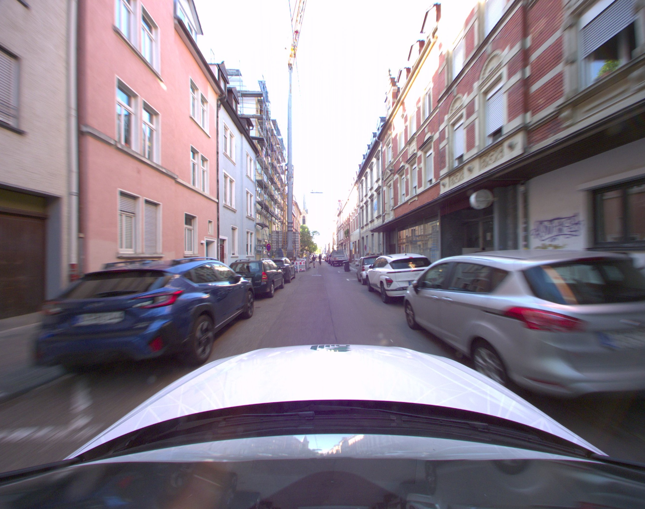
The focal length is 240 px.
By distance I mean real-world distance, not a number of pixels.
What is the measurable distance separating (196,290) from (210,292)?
1.34 ft

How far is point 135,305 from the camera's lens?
2.95 m

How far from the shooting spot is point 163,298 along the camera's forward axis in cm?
308

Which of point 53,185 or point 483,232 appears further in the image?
point 483,232

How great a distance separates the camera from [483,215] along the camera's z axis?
10630mm

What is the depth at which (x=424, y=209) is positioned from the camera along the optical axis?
11115mm

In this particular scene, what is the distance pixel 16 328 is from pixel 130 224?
4058 millimetres

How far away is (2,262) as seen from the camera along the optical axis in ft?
16.4

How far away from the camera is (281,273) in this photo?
1136 centimetres

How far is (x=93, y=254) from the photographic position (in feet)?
21.2

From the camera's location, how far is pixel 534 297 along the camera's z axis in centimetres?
232

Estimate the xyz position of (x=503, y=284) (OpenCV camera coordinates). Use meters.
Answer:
(1.90, 0.34, 2.60)

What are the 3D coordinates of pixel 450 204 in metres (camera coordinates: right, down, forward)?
(5.02, -1.95, 9.84)

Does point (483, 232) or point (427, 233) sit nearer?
point (483, 232)

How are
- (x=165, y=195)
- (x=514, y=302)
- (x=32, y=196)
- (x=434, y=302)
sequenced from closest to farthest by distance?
(x=514, y=302)
(x=434, y=302)
(x=32, y=196)
(x=165, y=195)

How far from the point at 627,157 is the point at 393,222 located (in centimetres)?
1069

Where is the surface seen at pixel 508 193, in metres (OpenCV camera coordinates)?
(5.40, -1.75, 7.20)

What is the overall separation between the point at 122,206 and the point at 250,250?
13723mm

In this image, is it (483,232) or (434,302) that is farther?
(483,232)

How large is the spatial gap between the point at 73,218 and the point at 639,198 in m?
12.3

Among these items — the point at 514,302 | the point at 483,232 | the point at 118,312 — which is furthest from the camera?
the point at 483,232

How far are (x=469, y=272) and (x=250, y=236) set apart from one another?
777 inches

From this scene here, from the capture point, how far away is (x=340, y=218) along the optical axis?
63.9m
